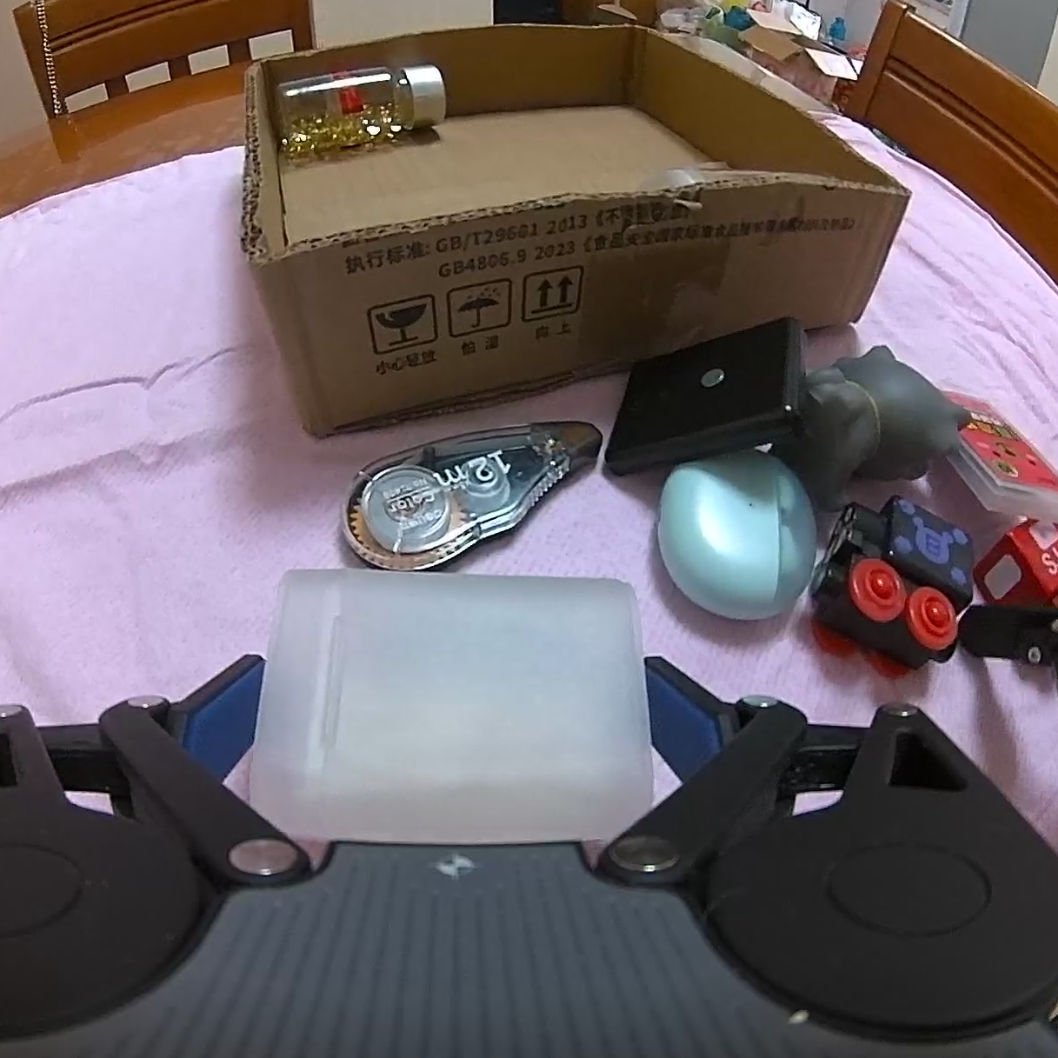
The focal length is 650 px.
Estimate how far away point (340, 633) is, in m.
0.13
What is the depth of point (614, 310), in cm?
20.3
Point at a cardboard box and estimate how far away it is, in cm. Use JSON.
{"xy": [493, 255], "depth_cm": 17.3}
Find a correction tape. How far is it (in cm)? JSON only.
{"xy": [420, 506], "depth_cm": 18.9}
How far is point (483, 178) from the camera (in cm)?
29.8
